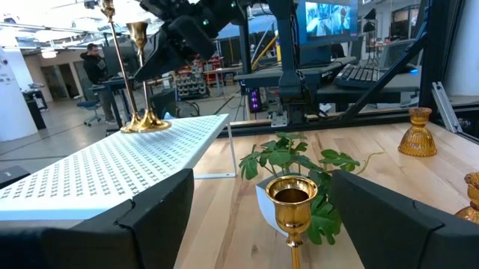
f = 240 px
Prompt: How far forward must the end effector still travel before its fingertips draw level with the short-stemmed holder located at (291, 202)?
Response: around 1.7 inches

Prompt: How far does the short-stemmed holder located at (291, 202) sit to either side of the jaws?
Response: 0.9 inches to the right

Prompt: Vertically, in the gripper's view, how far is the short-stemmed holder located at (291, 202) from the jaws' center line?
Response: 1.6 inches down

